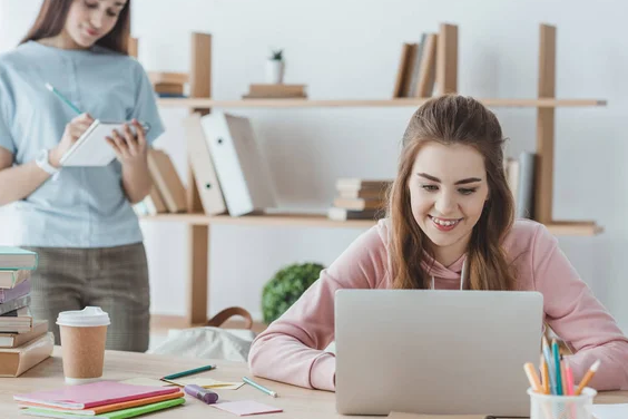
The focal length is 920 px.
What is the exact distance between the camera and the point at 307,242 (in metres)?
3.62

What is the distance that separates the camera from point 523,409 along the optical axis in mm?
1285

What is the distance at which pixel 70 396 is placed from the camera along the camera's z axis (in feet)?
4.45

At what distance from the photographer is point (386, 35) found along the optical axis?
3471 millimetres

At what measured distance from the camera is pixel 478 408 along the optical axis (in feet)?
4.22

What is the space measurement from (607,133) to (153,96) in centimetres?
162

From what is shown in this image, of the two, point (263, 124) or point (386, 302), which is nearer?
point (386, 302)

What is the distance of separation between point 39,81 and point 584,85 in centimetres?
190

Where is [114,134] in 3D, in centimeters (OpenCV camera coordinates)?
(-49, -18, 225)

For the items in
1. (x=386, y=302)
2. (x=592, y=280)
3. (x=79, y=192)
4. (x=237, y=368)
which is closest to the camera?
(x=386, y=302)

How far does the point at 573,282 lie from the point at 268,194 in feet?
6.38

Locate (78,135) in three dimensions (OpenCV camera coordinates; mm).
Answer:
(-566, -178, 2208)

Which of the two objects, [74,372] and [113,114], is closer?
[74,372]

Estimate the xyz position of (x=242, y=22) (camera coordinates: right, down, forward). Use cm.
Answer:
(-29, -74, 366)

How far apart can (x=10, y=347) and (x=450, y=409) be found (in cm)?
76

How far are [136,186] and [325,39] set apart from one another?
1.41 metres

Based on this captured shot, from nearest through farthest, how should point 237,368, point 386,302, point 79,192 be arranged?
1. point 386,302
2. point 237,368
3. point 79,192

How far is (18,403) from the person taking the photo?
53.8 inches

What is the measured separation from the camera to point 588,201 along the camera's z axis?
3265 mm

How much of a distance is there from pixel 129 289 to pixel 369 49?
61.8 inches

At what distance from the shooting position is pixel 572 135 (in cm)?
327

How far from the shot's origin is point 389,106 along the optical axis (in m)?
3.31
